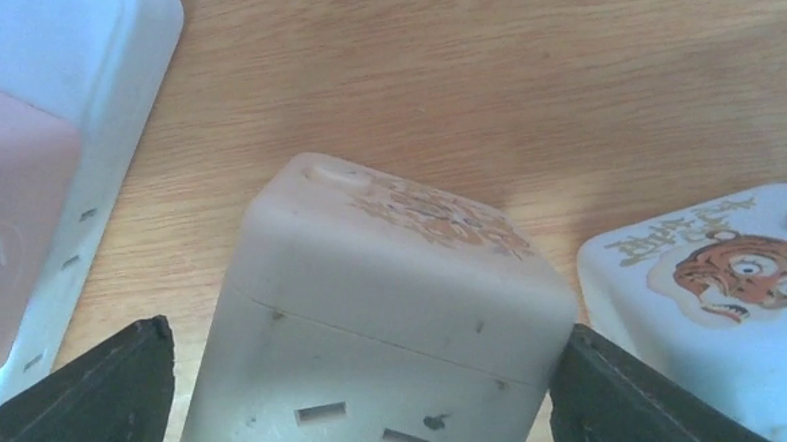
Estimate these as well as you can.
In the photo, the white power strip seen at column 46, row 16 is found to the left of the gripper.
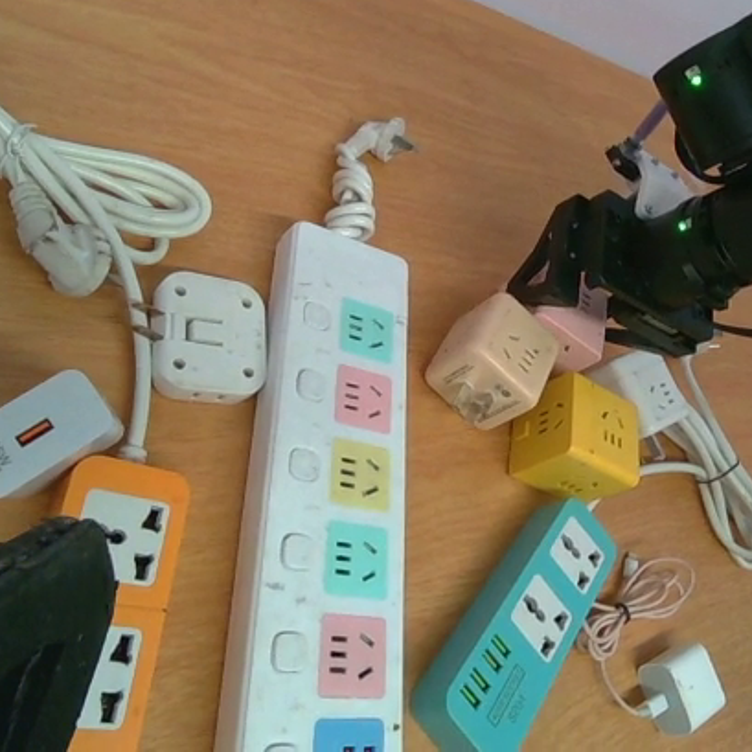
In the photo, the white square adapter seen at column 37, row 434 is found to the left of the gripper.
